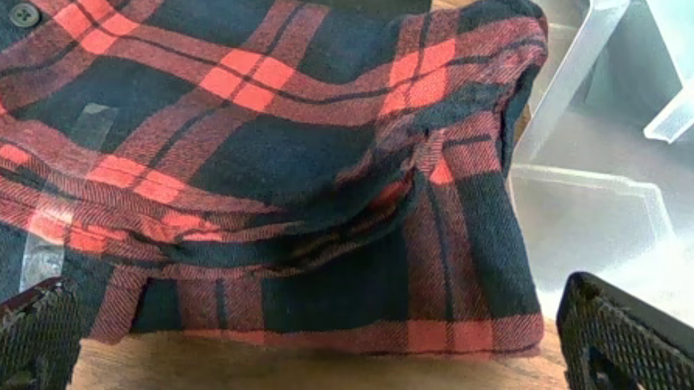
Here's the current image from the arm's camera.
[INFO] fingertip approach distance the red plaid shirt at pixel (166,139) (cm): 9
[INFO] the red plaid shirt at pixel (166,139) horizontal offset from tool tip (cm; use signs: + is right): -5
